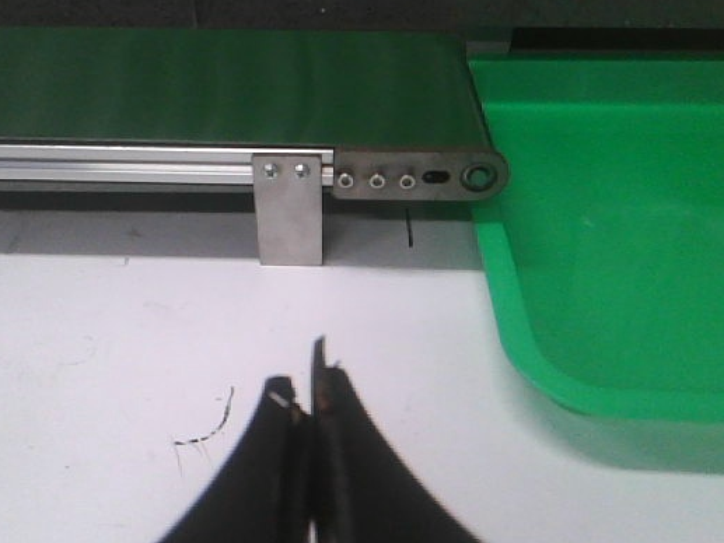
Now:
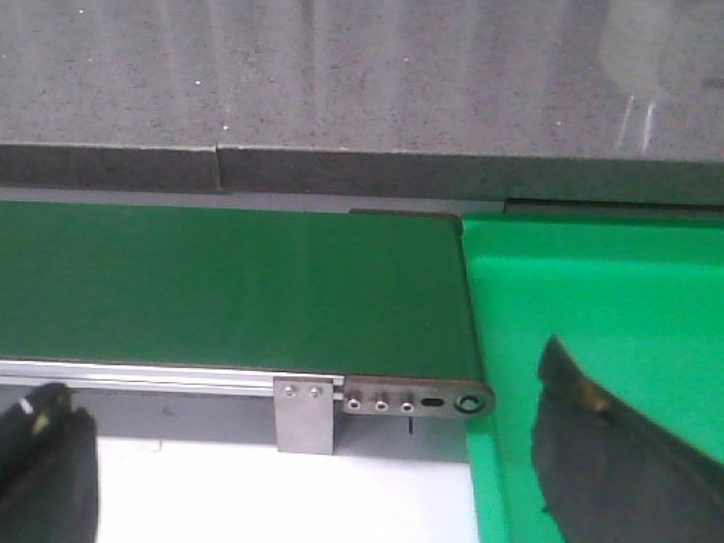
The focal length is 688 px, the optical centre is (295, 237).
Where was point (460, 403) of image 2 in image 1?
[467, 178]
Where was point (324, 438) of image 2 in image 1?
[312, 242]
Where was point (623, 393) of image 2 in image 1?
[649, 209]
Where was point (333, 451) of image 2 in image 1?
[323, 261]
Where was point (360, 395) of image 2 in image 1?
[353, 169]
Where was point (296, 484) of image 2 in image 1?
[280, 292]
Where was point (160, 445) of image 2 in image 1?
[126, 261]
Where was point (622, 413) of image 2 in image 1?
on the gripper
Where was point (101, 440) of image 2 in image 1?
[58, 257]
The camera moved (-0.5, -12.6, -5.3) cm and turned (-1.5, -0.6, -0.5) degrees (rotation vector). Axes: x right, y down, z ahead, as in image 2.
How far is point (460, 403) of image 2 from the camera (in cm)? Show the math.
In image 1: (467, 178)
Lens distortion: small
Corrected for the turn = (467, 178) rotated by (1.5, 0.6, 0.5) degrees = (476, 161)
Disparity in y = 161 - 403 = -242 px
Pixels from centre = 161 - 237 = -76 px
Depth = (focal length × move down - pixels from centre × move ahead) / disparity = (688 × (-12.6) - (-76) × (-5.3)) / (-242) = (-8668.8 - 402.8) / (-242) = -9071.6 / (-242) = 37.5 cm
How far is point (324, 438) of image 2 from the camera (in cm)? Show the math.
In image 1: (312, 242)
Lens distortion: small
Corrected for the turn = (312, 242) rotated by (1.5, 0.6, 0.5) degrees = (319, 224)
Disparity in y = 224 - 438 = -214 px
Pixels from centre = 224 - 237 = -13 px
Depth = (focal length × move down - pixels from centre × move ahead) / disparity = (688 × (-12.6) - (-13) × (-5.3)) / (-214) = (-8668.8 - 68.9) / (-214) = -8737.7 / (-214) = 40.8 cm
